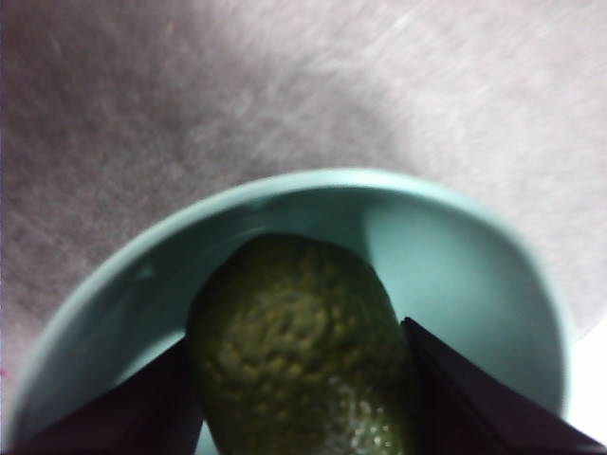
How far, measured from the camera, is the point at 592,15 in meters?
0.146

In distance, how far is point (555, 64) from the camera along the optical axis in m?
0.147

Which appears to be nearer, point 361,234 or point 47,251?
point 47,251

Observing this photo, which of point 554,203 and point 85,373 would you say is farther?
point 554,203

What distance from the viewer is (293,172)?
0.134m

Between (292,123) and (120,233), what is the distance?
6.1cm

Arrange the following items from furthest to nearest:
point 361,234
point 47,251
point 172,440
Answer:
point 361,234 > point 47,251 > point 172,440

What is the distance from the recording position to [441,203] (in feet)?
0.488

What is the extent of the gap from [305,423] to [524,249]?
0.369 feet

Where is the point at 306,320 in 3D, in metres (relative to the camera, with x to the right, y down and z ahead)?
(-0.001, 0.021, 0.095)

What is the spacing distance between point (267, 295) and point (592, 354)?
15.8cm

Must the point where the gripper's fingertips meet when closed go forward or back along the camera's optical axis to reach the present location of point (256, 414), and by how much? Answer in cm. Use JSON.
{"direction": "back", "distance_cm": 3.2}

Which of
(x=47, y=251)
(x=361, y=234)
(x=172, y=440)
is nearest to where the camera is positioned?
(x=172, y=440)

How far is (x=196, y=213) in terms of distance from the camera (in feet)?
0.417

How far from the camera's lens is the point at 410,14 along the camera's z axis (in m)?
0.132

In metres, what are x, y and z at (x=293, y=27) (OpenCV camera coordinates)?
(-0.005, -0.058, 0.125)

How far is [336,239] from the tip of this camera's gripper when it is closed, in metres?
0.035

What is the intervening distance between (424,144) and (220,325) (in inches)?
3.49

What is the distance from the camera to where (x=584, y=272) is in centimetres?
17.1

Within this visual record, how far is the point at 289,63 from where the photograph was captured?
12.7 cm

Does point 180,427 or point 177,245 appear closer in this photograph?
point 180,427

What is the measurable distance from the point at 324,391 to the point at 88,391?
81mm

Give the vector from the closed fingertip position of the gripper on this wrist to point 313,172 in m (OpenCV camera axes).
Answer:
(0.000, -0.047, 0.011)

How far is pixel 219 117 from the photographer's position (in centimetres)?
12.6

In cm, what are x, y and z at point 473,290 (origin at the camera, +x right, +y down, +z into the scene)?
(6.0, 2.3, 15.9)

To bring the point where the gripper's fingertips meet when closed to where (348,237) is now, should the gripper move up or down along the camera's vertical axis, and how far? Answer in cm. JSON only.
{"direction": "up", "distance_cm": 2.6}

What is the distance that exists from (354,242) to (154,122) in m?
0.073
